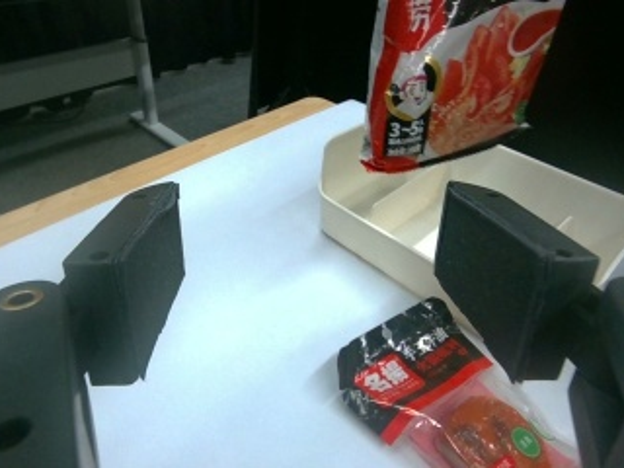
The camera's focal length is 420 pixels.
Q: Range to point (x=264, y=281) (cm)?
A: 36.8 cm
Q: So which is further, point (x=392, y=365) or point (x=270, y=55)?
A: point (x=270, y=55)
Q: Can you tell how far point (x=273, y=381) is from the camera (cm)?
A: 29.6 cm
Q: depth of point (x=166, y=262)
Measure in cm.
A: 9.3 cm
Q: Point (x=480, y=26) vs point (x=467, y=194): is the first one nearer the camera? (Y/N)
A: N
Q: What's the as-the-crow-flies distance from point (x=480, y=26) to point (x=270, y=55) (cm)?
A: 130.7 cm
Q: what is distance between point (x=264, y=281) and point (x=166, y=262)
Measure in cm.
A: 27.7 cm
